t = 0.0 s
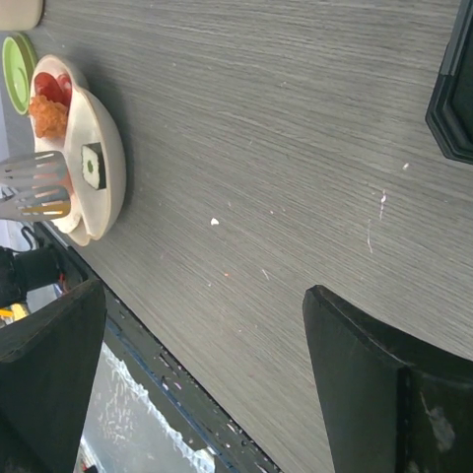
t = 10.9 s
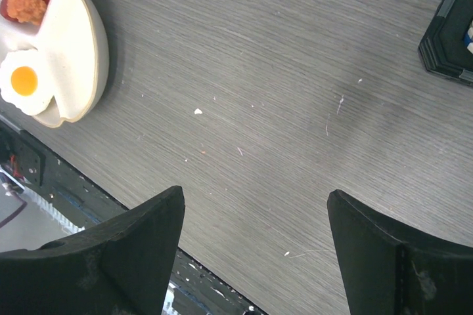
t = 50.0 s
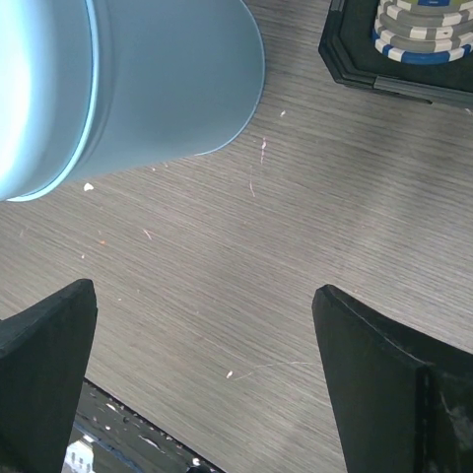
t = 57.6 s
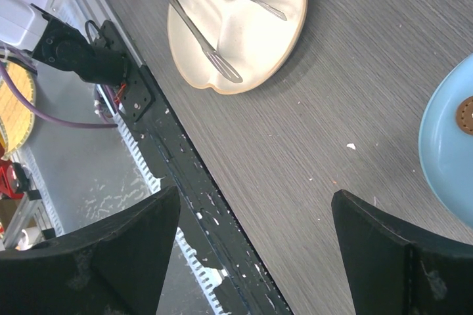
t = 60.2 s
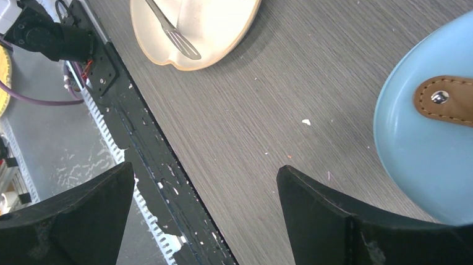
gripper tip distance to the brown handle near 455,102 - 117 mm
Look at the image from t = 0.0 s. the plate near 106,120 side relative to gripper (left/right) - Left
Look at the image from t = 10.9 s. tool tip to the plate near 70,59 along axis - 235 mm
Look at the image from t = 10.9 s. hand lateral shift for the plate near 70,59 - Left by 228 mm
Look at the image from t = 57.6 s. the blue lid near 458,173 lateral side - Right
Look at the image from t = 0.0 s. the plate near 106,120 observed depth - 411 mm
